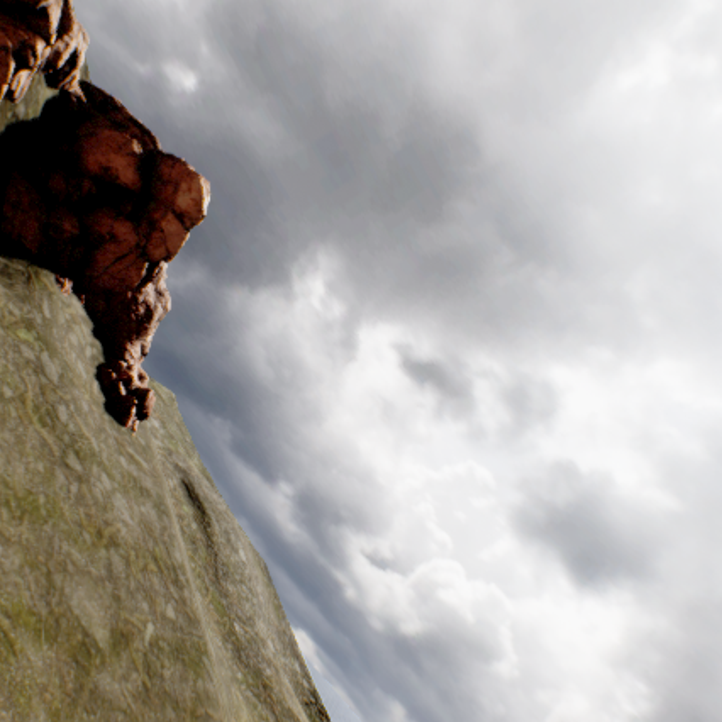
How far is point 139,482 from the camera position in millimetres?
21454

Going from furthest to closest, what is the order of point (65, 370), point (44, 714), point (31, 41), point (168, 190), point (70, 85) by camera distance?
point (168, 190) → point (70, 85) → point (65, 370) → point (31, 41) → point (44, 714)

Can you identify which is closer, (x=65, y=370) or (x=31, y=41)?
(x=31, y=41)

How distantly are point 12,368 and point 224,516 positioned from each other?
36.1m

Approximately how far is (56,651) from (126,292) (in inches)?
672

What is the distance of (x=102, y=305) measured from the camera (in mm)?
24659

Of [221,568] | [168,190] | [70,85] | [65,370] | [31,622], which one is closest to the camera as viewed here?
[31,622]

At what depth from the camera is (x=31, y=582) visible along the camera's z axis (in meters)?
12.6

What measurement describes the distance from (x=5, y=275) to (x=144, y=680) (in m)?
13.9

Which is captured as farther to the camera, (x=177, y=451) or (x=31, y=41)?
(x=177, y=451)

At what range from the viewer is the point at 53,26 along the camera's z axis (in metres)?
16.8

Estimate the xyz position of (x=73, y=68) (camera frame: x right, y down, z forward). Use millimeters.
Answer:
(-11570, -11636, 20736)

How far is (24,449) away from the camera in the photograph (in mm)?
14622

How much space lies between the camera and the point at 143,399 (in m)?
24.0

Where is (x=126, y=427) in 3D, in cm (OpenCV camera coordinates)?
(-1035, 290, 2293)

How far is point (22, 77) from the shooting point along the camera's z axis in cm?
1816

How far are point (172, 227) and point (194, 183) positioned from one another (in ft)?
8.07

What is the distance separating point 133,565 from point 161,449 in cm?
3181

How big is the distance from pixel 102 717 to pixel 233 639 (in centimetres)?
2411

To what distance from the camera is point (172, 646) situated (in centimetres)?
1749

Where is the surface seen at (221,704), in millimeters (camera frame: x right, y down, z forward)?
(-5144, 12265, 19209)

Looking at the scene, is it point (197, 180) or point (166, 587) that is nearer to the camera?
point (166, 587)

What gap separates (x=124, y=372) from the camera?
23.9 meters
